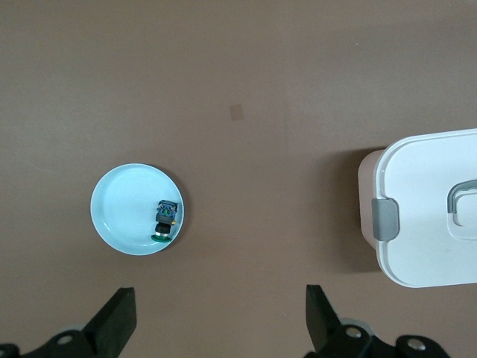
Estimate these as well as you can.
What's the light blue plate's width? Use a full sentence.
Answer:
The breadth of the light blue plate is about 184 mm.
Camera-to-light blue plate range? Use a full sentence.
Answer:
The camera sees the light blue plate at a depth of 581 mm.
